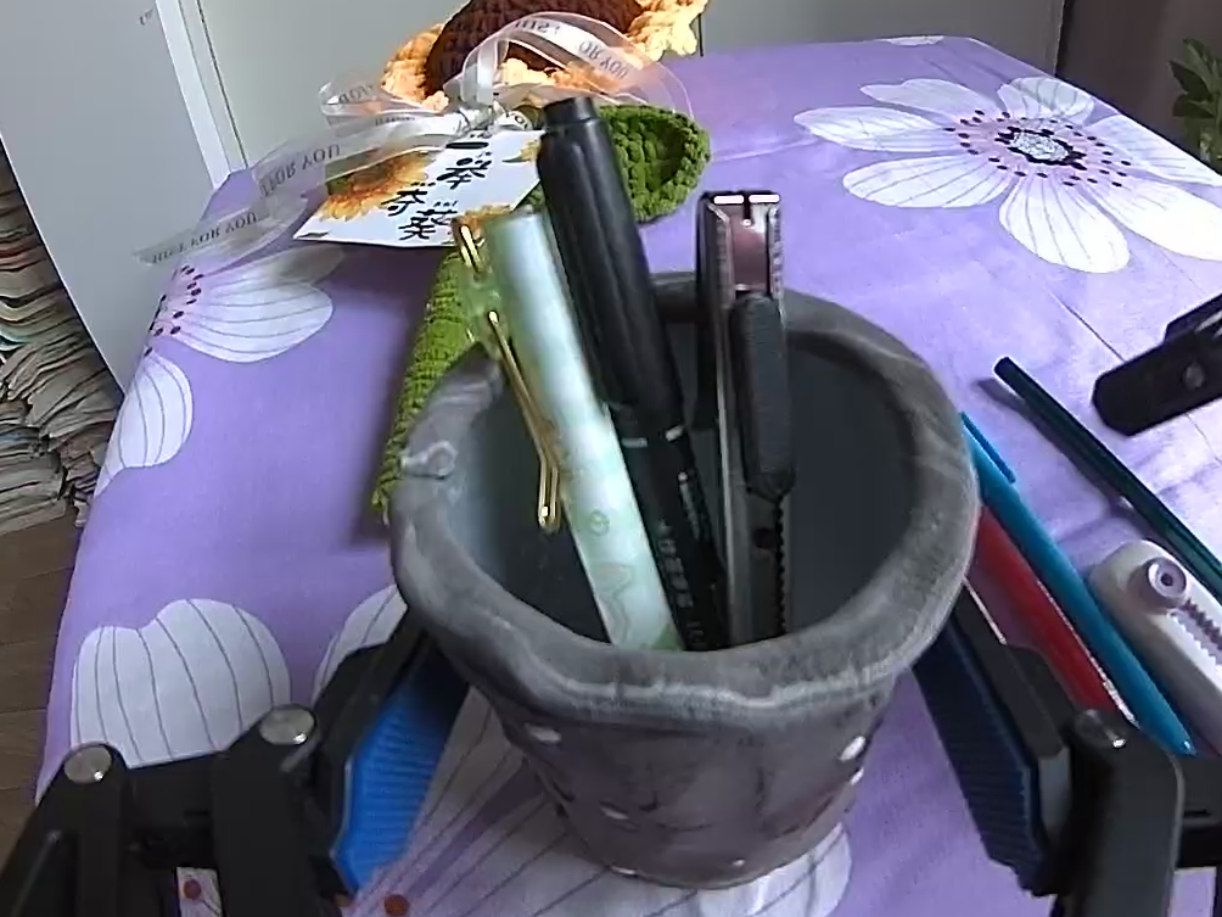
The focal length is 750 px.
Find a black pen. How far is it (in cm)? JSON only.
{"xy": [592, 219], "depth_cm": 9.0}
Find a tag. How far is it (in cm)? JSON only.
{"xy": [409, 197], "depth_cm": 29.6}
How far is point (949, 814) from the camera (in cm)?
13.6
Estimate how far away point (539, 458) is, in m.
0.109
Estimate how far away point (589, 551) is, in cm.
9.9
